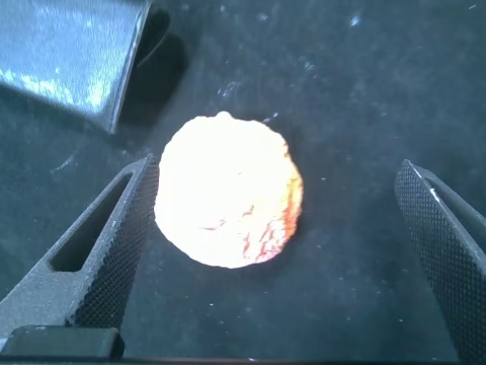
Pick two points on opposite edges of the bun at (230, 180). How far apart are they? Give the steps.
True size ≈ 7.1 cm
Opposite edges: (220, 267), (238, 119)
Apparent size = √((238 − 220)² + (267 − 119)²) = 149 px
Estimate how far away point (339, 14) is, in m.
0.183
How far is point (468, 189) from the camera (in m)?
0.182
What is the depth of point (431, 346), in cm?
18.7
